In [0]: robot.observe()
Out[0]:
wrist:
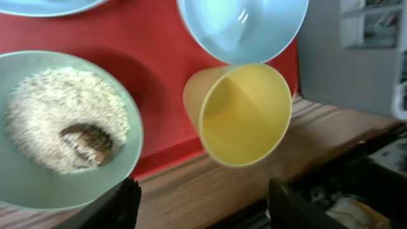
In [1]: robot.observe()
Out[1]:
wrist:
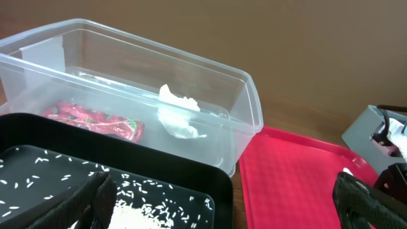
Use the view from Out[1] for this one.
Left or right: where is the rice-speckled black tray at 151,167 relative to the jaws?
Left

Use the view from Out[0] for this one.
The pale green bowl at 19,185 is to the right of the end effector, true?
Nope

